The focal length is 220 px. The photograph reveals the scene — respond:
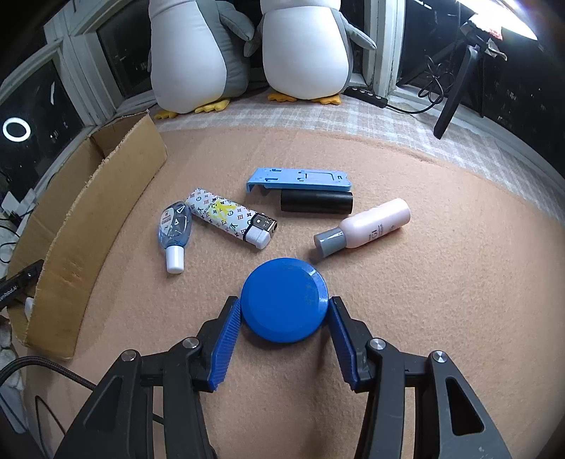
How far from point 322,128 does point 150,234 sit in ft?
0.69

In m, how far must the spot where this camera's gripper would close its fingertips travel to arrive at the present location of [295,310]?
0.02

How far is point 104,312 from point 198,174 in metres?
0.16

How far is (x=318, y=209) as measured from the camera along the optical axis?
0.504 feet

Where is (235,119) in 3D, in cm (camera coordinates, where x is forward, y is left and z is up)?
(25.0, 6.3, 16.7)

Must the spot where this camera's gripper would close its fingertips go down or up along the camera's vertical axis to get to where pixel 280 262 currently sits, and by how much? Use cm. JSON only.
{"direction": "up", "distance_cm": 2.7}

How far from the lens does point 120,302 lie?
0.14 metres

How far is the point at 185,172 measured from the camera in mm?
201

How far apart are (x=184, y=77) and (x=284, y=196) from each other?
0.840ft

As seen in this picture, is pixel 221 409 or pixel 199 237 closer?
pixel 221 409

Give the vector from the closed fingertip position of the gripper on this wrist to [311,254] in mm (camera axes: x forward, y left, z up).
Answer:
(15, -18, 31)

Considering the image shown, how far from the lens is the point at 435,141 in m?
0.20

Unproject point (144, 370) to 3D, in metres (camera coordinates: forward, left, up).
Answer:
(0.061, 0.053, -0.048)

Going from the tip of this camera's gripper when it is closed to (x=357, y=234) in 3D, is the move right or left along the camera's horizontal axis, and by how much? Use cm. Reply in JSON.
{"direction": "right", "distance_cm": 4.5}

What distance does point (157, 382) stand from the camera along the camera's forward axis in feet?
0.20

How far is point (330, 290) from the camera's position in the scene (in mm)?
131

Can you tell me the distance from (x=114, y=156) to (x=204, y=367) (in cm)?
18.6

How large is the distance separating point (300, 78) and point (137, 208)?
0.810 ft

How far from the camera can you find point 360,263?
138 mm

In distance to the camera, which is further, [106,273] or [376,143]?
[376,143]

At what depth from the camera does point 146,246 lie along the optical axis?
0.16 m

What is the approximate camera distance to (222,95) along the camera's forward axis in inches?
10.35

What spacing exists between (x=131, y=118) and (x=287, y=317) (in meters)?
0.27

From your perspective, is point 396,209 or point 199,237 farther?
point 199,237

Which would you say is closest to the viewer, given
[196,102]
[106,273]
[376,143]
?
[106,273]

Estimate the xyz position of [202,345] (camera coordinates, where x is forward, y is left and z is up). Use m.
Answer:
(0.076, 0.032, -0.040)

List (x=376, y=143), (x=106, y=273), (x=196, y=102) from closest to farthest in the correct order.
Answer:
(x=106, y=273)
(x=376, y=143)
(x=196, y=102)
